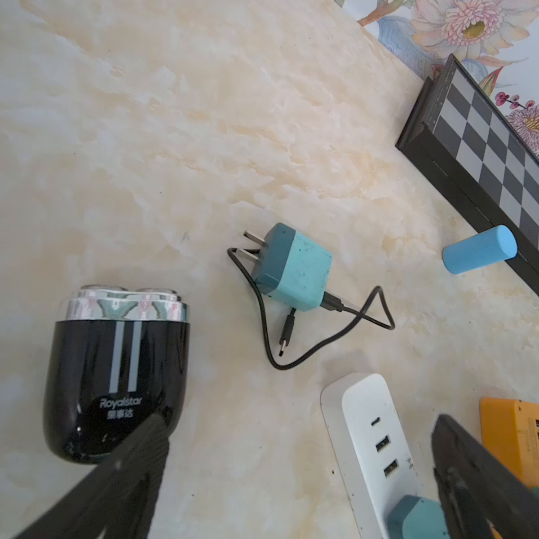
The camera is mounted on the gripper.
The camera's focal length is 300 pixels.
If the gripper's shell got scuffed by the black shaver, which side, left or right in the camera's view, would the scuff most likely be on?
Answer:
left
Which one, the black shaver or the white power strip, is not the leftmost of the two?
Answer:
the white power strip
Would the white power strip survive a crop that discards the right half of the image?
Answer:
no
